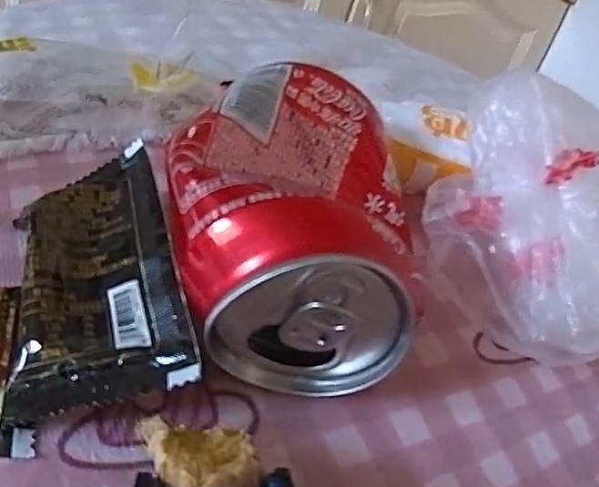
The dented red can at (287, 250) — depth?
Roughly 4.8 inches.
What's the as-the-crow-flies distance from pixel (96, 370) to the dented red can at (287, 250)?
Approximately 2.2 inches.
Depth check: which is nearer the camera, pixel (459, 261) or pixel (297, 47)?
I'd say pixel (459, 261).
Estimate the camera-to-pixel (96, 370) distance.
About 5.1 inches from the camera.
